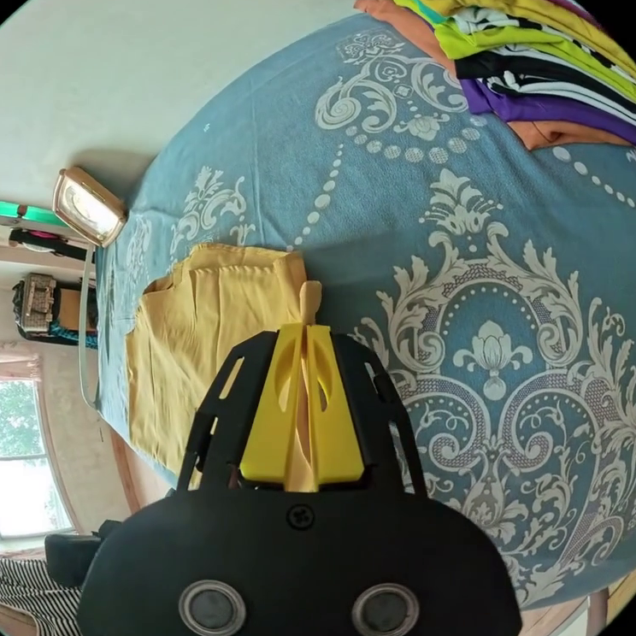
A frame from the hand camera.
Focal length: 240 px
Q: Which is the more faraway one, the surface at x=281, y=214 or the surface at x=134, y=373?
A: surface at x=134, y=373
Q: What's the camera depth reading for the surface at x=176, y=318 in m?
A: 0.428
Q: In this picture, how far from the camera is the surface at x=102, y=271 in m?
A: 0.956
